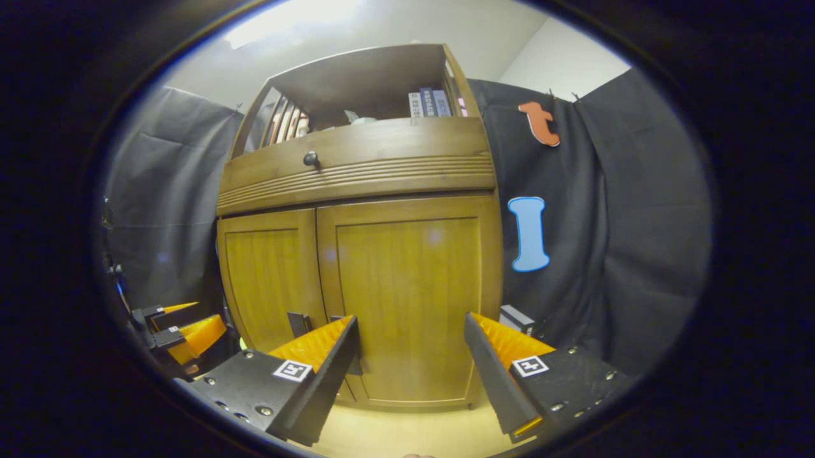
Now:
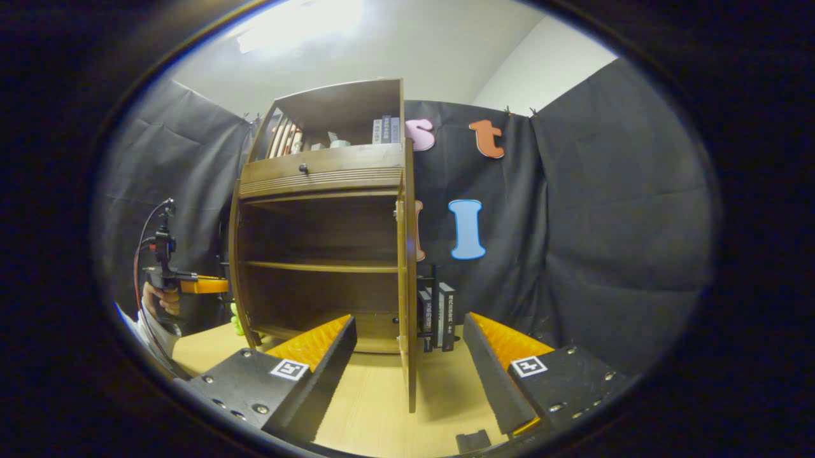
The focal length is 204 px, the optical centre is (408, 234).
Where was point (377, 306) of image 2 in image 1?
hidden
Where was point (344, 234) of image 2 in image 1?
hidden
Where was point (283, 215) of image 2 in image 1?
hidden
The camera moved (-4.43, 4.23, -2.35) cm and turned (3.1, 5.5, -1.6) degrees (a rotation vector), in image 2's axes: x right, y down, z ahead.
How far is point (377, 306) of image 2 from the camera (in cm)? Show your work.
Same point in image 1: hidden, so can't triangulate
Estimated depth ≈ 85.4 cm
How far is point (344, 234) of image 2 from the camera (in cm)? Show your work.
Same point in image 1: hidden, so can't triangulate
Estimated depth ≈ 86.3 cm
